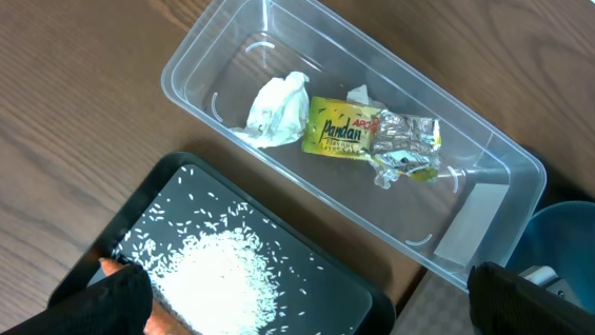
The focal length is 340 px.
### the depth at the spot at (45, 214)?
33.5 cm

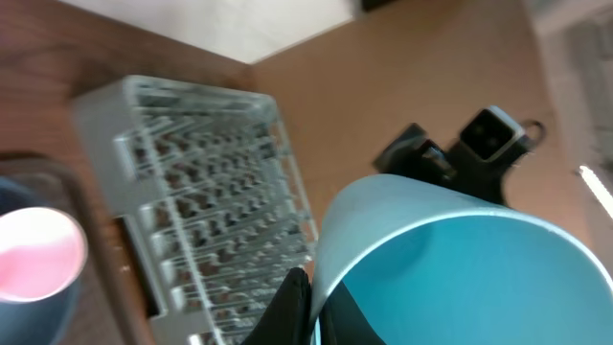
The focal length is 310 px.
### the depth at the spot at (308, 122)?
97.0 cm

